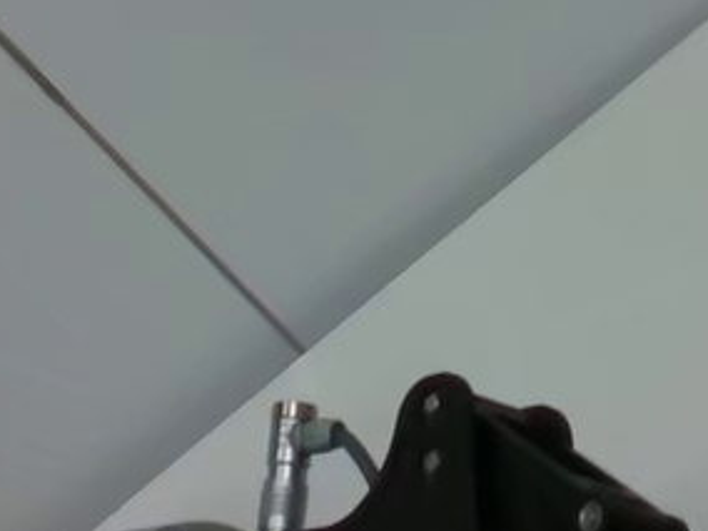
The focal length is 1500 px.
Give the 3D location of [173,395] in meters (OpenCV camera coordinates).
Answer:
(-0.088, 0.063, 0.750)

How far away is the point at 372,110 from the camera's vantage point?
71.2cm

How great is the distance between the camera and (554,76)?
0.731 metres

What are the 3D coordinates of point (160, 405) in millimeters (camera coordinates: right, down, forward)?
(-94, 68, 750)

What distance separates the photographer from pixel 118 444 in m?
0.754

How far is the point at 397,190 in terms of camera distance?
73.4 cm

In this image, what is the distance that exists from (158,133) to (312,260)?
104 mm

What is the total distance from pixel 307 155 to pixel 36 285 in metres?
0.138

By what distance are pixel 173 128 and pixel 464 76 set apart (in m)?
0.141

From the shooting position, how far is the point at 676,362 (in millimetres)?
579

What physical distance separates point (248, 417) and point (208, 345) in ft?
0.132

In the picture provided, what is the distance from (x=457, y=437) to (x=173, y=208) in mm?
500

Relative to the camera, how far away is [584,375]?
60.7 cm

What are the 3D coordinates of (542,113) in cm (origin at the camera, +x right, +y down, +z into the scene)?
(9.3, -7.5, 73.8)

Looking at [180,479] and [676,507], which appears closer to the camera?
[676,507]

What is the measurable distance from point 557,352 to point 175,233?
195 mm

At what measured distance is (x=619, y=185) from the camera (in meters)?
0.681

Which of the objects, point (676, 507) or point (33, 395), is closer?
point (676, 507)

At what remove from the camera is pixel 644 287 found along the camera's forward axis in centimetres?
62.2

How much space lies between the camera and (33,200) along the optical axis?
68.4cm
